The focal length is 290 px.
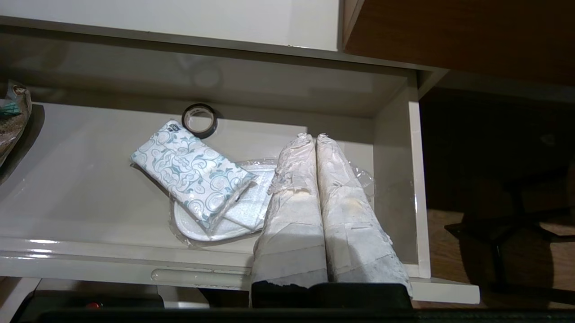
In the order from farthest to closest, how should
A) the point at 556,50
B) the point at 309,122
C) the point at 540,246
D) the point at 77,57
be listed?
the point at 540,246, the point at 309,122, the point at 77,57, the point at 556,50

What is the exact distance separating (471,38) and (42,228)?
667 mm

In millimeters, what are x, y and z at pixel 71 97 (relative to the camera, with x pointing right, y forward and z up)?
(-403, 529, 120)

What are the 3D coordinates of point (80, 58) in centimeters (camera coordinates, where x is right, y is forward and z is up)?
(-31.2, 42.9, 15.5)

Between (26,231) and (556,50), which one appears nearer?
(556,50)

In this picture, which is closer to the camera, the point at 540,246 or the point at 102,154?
the point at 102,154

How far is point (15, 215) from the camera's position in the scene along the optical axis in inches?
18.52

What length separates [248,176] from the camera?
1.438 feet

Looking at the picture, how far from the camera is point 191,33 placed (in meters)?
0.355

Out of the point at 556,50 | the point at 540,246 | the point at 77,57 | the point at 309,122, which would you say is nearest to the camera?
the point at 556,50

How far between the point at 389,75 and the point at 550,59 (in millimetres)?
177

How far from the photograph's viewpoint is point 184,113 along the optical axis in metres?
0.526

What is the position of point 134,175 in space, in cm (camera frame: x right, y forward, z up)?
(-27.0, 50.2, -2.3)

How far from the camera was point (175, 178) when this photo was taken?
43.9 cm

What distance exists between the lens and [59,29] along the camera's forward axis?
358mm

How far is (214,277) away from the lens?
1.002 feet

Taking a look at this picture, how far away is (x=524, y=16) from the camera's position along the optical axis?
0.275 m

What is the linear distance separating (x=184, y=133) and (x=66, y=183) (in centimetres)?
22.1

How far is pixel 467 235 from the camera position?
34.58 inches

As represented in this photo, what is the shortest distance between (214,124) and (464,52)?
1.296ft

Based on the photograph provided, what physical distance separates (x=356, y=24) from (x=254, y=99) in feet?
0.827

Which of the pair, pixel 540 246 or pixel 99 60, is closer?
pixel 99 60

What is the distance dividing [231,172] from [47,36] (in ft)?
0.988
